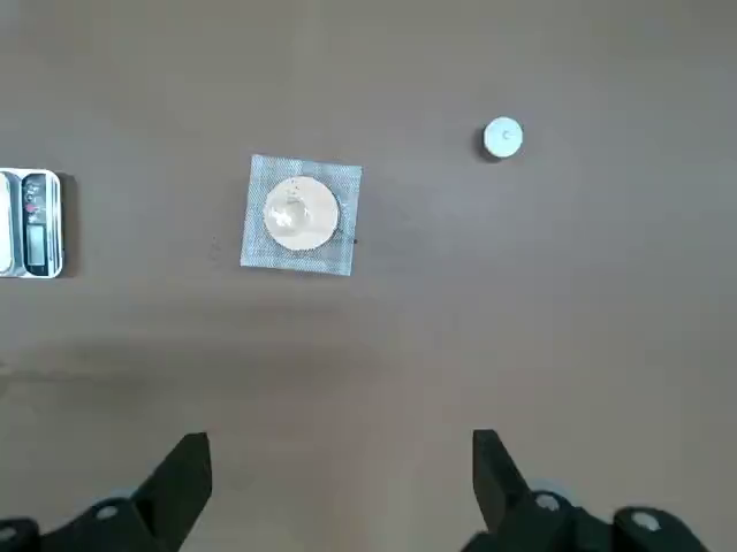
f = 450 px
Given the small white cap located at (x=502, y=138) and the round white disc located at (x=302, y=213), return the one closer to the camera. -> round white disc
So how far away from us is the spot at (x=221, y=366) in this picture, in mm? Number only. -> 649
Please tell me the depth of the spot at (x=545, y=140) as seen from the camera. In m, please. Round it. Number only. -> 0.63
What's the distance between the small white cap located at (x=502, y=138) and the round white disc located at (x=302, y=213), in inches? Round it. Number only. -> 12
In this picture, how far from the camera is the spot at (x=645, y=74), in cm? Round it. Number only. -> 62
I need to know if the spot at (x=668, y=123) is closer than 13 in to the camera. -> no
